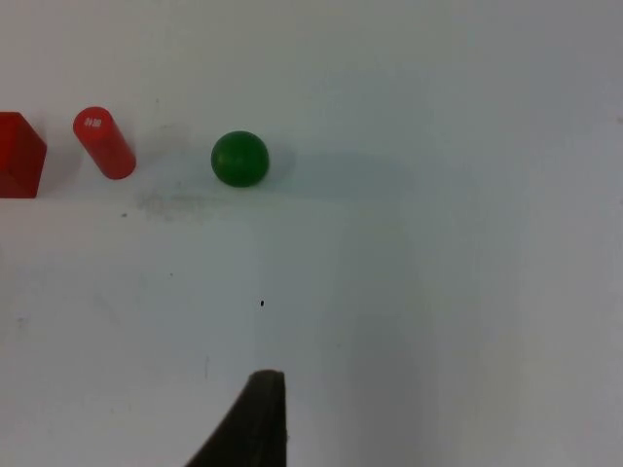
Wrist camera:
the ball @ column 238, row 159 how wide
Use a full sentence.
The width across the ball @ column 238, row 159 works out to 4.4 cm.
How far into the scene is the cube @ column 17, row 155, counting from the camera? Use a full sentence.
The cube @ column 17, row 155 is at a depth of 44.1 cm.
From this vantage point, how far off is the cylinder @ column 105, row 145? Use a full sentence.
The range from the camera to the cylinder @ column 105, row 145 is 43.6 cm.
